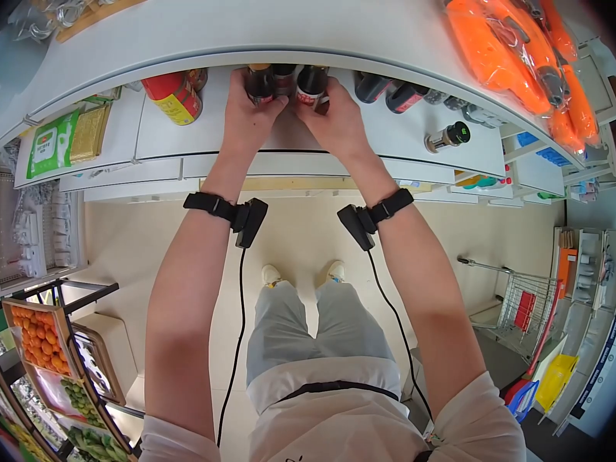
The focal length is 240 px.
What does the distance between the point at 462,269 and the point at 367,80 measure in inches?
64.54

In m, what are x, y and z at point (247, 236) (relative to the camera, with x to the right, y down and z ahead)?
(-0.083, 0.007, 0.318)

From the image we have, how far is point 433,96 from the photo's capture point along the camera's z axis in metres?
0.40

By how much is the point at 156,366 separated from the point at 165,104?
1.161ft

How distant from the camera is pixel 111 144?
1.113 feet

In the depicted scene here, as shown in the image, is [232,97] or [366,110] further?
[366,110]

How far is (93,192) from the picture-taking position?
679mm

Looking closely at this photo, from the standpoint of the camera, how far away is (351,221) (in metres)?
0.34

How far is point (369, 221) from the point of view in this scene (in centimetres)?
32.3

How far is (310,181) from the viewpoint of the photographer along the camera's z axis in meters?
0.79

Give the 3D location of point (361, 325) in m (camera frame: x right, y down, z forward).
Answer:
(0.157, 0.275, 0.644)

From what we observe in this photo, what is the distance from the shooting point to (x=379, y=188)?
307mm

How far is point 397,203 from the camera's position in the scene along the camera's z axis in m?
0.30

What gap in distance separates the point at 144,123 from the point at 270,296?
25.78 inches

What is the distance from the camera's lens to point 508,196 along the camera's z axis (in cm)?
105.6

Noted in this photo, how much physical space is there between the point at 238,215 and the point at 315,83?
21.4 centimetres

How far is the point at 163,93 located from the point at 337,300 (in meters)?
0.78

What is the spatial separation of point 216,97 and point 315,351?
605mm

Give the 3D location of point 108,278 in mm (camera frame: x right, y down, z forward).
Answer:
(-1307, 317, 1132)
